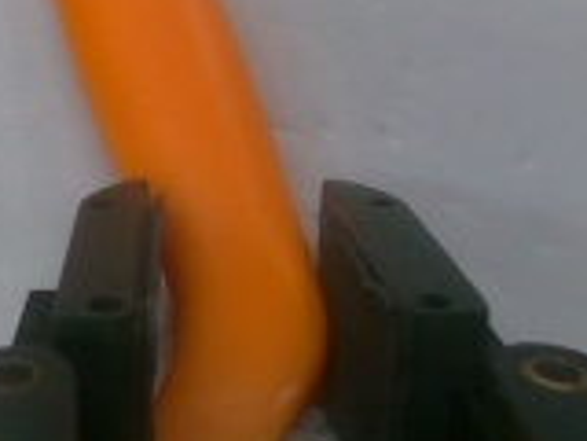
- I'd like to know which is nearer the camera: the point at (x=343, y=56) or the point at (x=225, y=34).
= point at (x=225, y=34)
- I'm wondering how far the orange handle @ (x=196, y=108) is from the point at (x=343, y=56). [centimetres] Just the number.
= 4.3
- What distance is the orange handle @ (x=196, y=108) from the camera at, in centimetres? Just the number.
= 9.4
- Looking at this photo, what's the depth of the point at (x=119, y=27), in centimetres? Just the number.
= 9.8
- What distance is there between the point at (x=240, y=134) and the point at (x=119, y=27), in centimetres? Just the number.
= 2.1
- From the point at (x=225, y=34), how far is the point at (x=130, y=123), in centimetres? Just the number.
= 1.7
